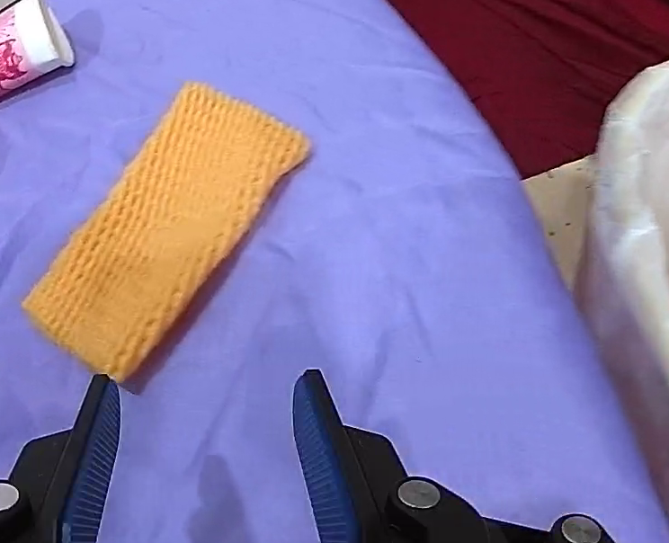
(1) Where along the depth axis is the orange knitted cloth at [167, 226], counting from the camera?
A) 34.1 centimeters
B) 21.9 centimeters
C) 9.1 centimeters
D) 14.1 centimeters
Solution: B
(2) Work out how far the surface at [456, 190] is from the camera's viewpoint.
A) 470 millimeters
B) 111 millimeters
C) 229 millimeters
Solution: C
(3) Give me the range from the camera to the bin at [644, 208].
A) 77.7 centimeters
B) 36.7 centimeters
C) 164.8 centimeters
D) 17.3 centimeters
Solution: D
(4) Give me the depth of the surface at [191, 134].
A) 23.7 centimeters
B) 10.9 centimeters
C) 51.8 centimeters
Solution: A
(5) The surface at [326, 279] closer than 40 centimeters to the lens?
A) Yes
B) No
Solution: A
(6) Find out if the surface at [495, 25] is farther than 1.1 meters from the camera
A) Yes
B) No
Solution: B
